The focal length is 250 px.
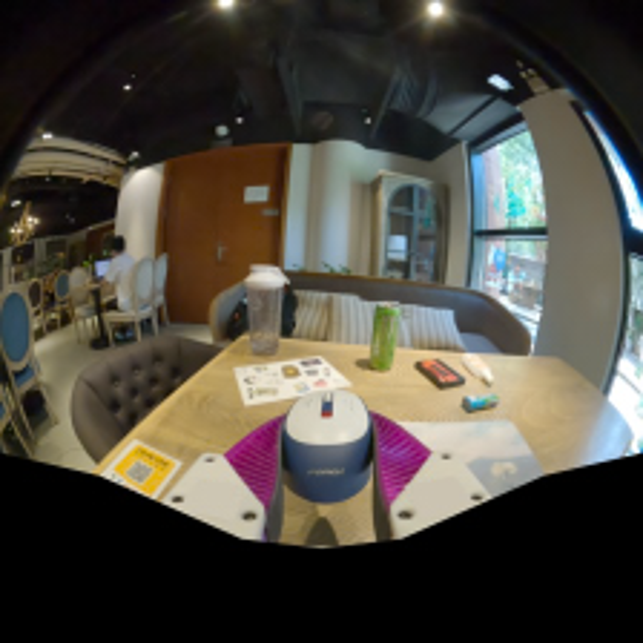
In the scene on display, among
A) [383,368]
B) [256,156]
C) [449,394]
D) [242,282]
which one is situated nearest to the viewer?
[449,394]

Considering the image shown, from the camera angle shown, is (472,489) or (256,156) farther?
(256,156)

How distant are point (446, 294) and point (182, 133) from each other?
3.778m

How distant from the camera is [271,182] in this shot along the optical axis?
9.480 feet

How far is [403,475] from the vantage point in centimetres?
8.3

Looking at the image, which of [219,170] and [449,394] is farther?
[219,170]

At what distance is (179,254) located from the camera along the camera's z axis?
301.1 centimetres

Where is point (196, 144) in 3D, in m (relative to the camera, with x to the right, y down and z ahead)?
(-1.775, -2.492, 2.537)

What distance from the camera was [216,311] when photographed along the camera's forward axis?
1289 mm

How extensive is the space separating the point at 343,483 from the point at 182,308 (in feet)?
12.074

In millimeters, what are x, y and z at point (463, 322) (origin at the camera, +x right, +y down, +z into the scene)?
(941, 13, 1483)

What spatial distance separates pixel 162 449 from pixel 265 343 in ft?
1.234

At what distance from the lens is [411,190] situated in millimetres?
2470

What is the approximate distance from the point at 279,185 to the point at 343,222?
1.010 metres

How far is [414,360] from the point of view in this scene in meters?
0.630

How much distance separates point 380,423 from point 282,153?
3.557m

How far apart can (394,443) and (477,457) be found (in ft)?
0.962

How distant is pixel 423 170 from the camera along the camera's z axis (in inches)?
109.90

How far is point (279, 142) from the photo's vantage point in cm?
266.4

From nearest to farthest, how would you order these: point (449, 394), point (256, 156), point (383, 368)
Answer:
point (449, 394)
point (383, 368)
point (256, 156)

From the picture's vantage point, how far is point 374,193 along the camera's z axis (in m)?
2.670

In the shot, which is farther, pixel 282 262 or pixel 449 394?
pixel 282 262

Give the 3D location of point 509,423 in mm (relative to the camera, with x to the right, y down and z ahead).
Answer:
(352, 193, 339)
